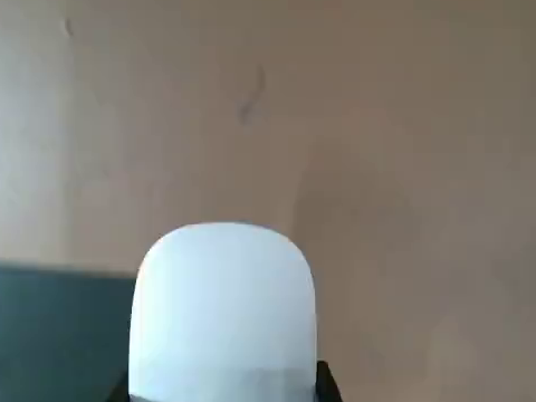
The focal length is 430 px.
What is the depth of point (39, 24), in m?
0.18
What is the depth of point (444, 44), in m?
0.17
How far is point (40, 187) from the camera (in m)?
0.20
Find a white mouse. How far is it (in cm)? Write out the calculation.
Location: (223, 352)
Opposite edges: (130, 357), (315, 357)
Apparent size = 315 − 130 = 185 px
Physical size ≈ 5.6 cm
Depth = focal length × physical size ÷ apparent size = 430 × 5.6 ÷ 185 = 13.0 cm
